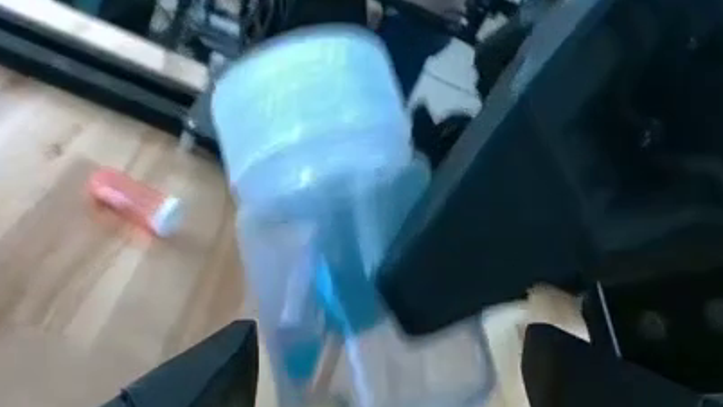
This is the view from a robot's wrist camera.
To center on the orange white-capped bottle located at (x=142, y=206), the arm must translate left.
To be level with the orange white-capped bottle located at (x=142, y=206), the gripper must still advance 29.4 centimetres.
